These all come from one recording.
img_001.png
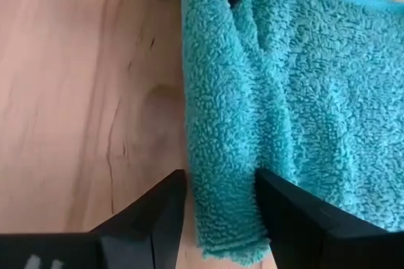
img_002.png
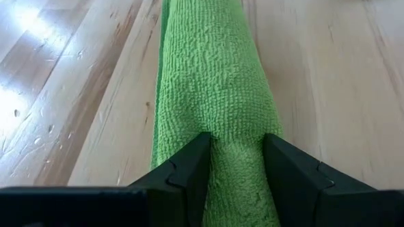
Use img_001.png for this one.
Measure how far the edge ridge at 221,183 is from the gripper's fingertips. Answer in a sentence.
The edge ridge at 221,183 lies roughly 11 mm from the fingertips.
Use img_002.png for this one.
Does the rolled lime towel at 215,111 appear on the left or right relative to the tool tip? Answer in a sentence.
Relative to the end effector, the rolled lime towel at 215,111 falls on the left.
